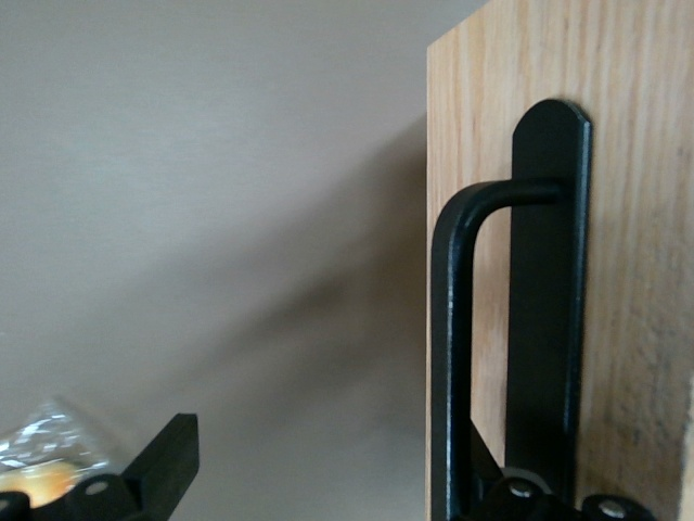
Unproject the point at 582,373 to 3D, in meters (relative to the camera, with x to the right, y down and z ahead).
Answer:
(0.063, 0.029, 0.114)

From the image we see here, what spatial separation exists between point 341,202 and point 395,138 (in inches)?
2.67

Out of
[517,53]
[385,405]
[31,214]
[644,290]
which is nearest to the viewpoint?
[644,290]

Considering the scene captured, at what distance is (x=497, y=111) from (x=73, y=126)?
0.915 feet

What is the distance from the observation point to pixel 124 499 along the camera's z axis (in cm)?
10.0

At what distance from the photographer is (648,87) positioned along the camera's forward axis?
0.307 feet

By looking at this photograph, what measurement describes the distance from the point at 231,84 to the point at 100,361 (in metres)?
0.224

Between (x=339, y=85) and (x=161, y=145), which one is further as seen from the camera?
(x=339, y=85)

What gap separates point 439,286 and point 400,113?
26.2 centimetres

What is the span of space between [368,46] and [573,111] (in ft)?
0.832

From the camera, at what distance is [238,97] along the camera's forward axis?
1.003 feet

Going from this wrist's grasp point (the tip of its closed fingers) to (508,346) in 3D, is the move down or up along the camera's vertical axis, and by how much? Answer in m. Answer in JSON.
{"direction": "up", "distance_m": 0.026}

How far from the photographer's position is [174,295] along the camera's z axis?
31.4cm

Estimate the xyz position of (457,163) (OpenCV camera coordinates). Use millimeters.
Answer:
(42, -41, 166)

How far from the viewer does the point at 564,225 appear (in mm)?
113

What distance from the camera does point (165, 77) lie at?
0.960 ft

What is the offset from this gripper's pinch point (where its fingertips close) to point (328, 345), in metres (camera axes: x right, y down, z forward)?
(-0.006, 0.014, 0.188)

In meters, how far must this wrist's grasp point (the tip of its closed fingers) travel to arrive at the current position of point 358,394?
0.210

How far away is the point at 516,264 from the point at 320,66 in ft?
0.818

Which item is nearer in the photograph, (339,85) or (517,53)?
(517,53)

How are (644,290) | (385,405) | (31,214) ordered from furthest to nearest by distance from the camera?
(385,405)
(31,214)
(644,290)

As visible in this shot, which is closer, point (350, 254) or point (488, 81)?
point (488, 81)

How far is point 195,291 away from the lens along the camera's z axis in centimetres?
31.8

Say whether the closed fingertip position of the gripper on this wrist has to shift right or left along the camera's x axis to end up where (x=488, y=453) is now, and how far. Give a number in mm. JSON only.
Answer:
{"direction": "right", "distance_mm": 51}

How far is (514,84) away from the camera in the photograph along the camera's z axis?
0.435 ft

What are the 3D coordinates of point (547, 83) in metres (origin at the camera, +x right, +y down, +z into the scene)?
(0.056, -0.052, 0.120)

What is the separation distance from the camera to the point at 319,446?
362mm
